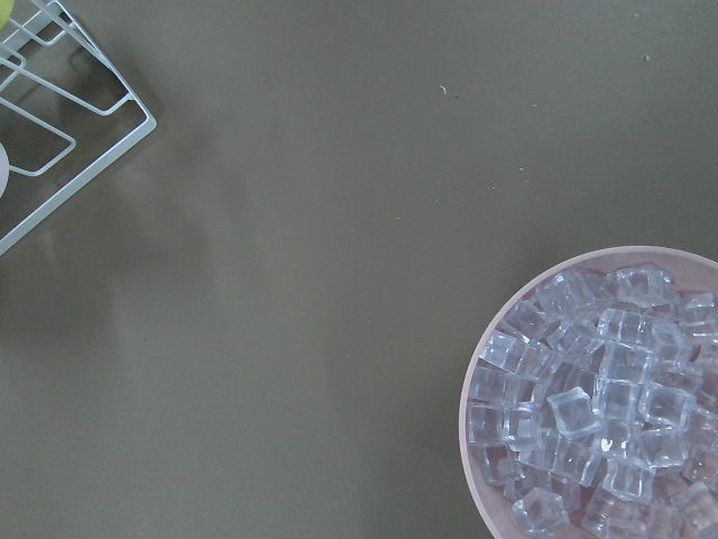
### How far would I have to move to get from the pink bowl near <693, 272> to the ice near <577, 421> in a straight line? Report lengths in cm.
10.9

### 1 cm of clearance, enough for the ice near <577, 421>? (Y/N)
N

